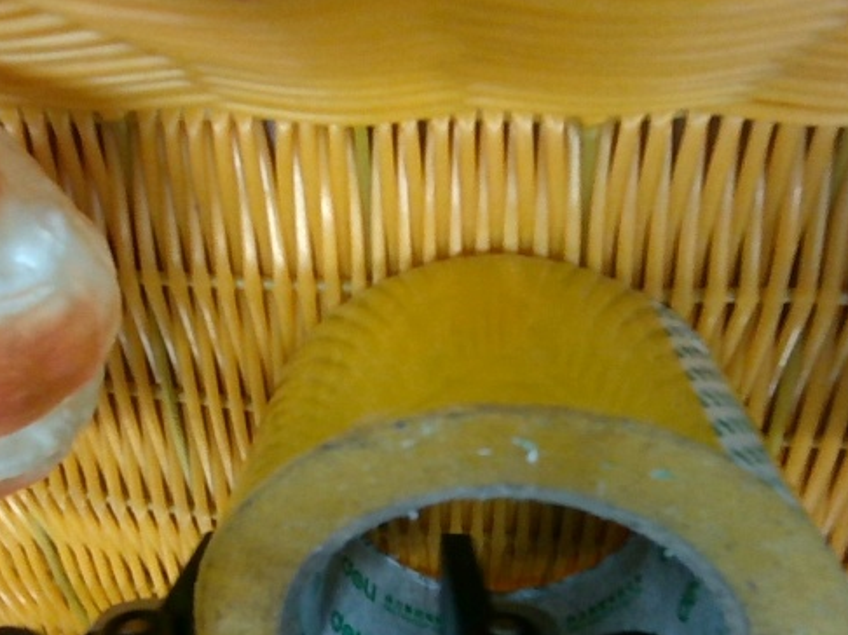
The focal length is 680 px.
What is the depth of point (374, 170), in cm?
12.8
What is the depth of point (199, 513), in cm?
17.7
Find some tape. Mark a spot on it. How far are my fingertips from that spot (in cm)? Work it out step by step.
Where the fingertips would meet: pixel (334, 594), depth ≈ 16.4 cm
Tape: pixel (482, 384), depth ≈ 9.7 cm
Ahead = object depth − fingertip depth = 9.7 − 16.4 = -6.7 cm
Right of the fingertips ≈ 2.5 cm
Down from the fingertips ≈ -5.6 cm
Total distance = √(ahead² + right² + down²) = √((-6.7)² + 2.5² + (-5.6)²) = 9.1 cm
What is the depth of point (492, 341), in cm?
10.6
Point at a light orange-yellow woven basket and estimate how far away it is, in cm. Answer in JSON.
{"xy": [683, 121], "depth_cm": 11.7}
